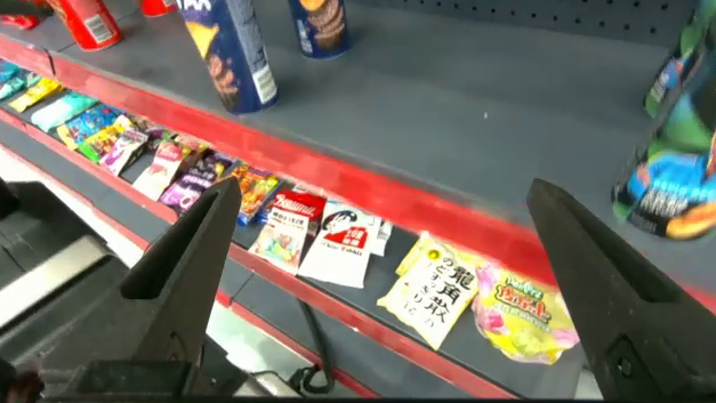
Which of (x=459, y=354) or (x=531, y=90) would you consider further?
(x=459, y=354)

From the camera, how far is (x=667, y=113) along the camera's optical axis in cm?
21.8

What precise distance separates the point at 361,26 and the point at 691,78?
40.0 cm

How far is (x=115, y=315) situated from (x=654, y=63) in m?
0.511

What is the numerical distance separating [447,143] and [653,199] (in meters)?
0.157

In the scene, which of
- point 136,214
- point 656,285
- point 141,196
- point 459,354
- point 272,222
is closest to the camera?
point 656,285

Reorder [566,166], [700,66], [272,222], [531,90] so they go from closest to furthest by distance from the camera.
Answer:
[700,66] < [566,166] < [531,90] < [272,222]

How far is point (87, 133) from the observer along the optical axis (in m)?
1.119

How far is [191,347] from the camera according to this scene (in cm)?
8.7

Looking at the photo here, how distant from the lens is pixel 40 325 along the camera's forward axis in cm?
40.0

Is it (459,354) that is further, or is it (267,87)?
(459,354)

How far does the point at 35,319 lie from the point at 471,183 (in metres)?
0.476

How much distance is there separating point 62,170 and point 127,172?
0.948 meters

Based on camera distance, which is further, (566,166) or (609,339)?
(566,166)

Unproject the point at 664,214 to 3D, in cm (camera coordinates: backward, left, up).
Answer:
(-24.3, -19.7, -0.8)

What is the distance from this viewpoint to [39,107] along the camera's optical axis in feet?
4.215

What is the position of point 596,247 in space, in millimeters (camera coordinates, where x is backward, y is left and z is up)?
(-91, -58, -11)

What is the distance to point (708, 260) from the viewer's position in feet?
0.805

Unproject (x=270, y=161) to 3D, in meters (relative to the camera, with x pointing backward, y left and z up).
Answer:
(-0.398, 0.094, 0.042)

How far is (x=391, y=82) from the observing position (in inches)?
16.46

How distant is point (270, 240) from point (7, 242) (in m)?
0.418

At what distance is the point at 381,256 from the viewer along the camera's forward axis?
748 mm

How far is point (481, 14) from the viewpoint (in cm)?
48.9
